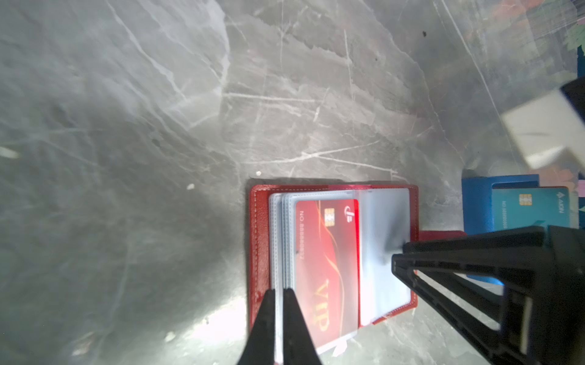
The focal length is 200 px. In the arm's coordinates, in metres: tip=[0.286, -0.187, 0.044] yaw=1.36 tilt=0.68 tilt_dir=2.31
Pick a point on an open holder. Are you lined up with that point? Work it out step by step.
Open holder: pixel (258, 240)
Going straight down, the gripper lands at: (280, 301)
Error right in the image ≈ 0.000 m
Error up in the image ≈ 0.021 m
Image right, in the arm's axes = (cos(yaw), sin(yaw)) = (cos(1.36), sin(1.36)) = (0.209, 0.978)
Image up, in the arm's axes = (-sin(yaw), cos(yaw)) = (-0.978, 0.209)
Move = error right × image right + error up × image up = 0.000 × (0.209, 0.978) + 0.021 × (-0.978, 0.209) = (-0.021, 0.004) m
Target = tip + move = (0.286, -0.187) + (-0.021, 0.004) = (0.265, -0.183) m
Distance to move = √((-0.021)² + 0.004²) = 0.021 m
Lined up (within 0.02 m)? 0.021 ≥ 0.02, so no
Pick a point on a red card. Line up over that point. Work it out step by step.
Red card: pixel (325, 271)
Going straight down, the gripper lands at: (280, 301)
Error right in the image ≈ 0.044 m
Error up in the image ≈ -0.001 m
Image right, in the arm's axes = (cos(yaw), sin(yaw)) = (cos(1.36), sin(1.36)) = (0.209, 0.978)
Image up, in the arm's axes = (-sin(yaw), cos(yaw)) = (-0.978, 0.209)
Move = error right × image right + error up × image up = 0.044 × (0.209, 0.978) + (-0.001) × (-0.978, 0.209) = (0.010, 0.043) m
Target = tip + move = (0.286, -0.187) + (0.010, 0.043) = (0.296, -0.144) m
Distance to move = √(0.010² + 0.043²) = 0.044 m
Lined up already (within 0.02 m)? 0.044 ≥ 0.02, so no
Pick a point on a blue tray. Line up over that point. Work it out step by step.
Blue tray: pixel (476, 202)
Going straight down, the gripper lands at: (280, 301)
Error right in the image ≈ 0.240 m
Error up in the image ≈ 0.041 m
Image right, in the arm's axes = (cos(yaw), sin(yaw)) = (cos(1.36), sin(1.36)) = (0.209, 0.978)
Image up, in the arm's axes = (-sin(yaw), cos(yaw)) = (-0.978, 0.209)
Move = error right × image right + error up × image up = 0.240 × (0.209, 0.978) + 0.041 × (-0.978, 0.209) = (0.010, 0.243) m
Target = tip + move = (0.286, -0.187) + (0.010, 0.243) = (0.296, 0.056) m
Distance to move = √(0.010² + 0.243²) = 0.243 m
Lined up already (within 0.02 m)? 0.243 ≥ 0.02, so no
